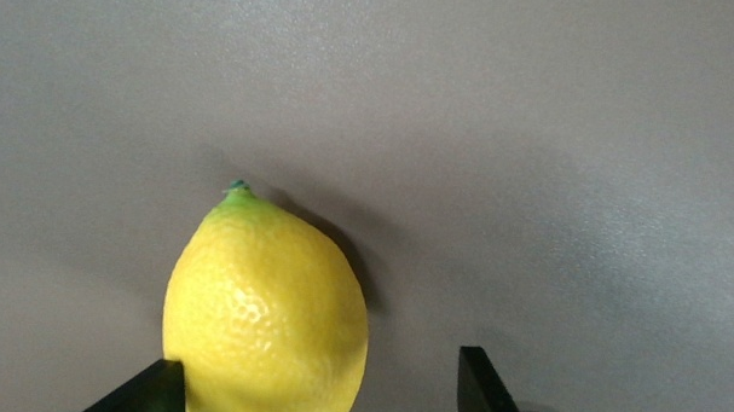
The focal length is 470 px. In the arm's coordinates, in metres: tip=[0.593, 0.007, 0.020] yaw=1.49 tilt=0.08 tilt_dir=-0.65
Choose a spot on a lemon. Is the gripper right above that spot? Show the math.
Lemon: at (265, 325)
Going straight down, the gripper lands at: (321, 368)
Gap right in the image ≈ -0.010 m
Gap up in the image ≈ 0.030 m
Image right, in the arm's axes = (cos(yaw), sin(yaw)) = (cos(1.49), sin(1.49)) = (0.081, 0.997)
Image up, in the arm's axes = (-sin(yaw), cos(yaw)) = (-0.997, 0.081)
Move = gap right × image right + gap up × image up = -0.010 × (0.081, 0.997) + 0.030 × (-0.997, 0.081) = (-0.031, -0.008) m
Target = tip + move = (0.593, 0.007) + (-0.031, -0.008) = (0.562, -0.001) m
Distance to move = √((-0.031)² + (-0.008)²) = 0.032 m
Lined up (within 0.02 m)? 0.032 ≥ 0.02, so no
